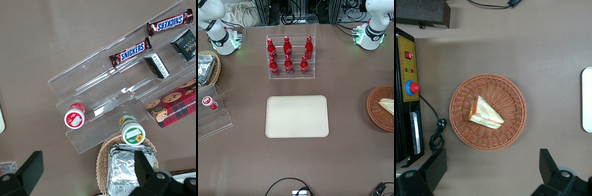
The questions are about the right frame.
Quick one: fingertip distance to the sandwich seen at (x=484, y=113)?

about 38.8cm

